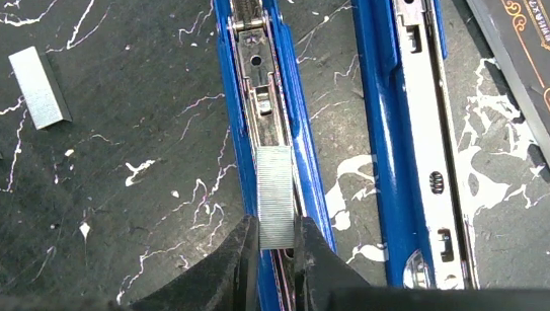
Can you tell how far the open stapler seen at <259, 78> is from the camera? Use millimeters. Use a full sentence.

The open stapler seen at <259, 78> appears at a camera distance of 168 mm.

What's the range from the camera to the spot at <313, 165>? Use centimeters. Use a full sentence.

The distance between the lens and the spot at <313, 165> is 18 cm.

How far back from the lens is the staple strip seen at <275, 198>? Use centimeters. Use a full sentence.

The staple strip seen at <275, 198> sits 15 cm from the camera.

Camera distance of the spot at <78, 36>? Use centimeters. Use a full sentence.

Seen from the camera, the spot at <78, 36> lies at a depth of 20 cm.

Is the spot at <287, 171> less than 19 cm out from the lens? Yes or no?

yes

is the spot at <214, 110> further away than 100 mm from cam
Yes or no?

yes

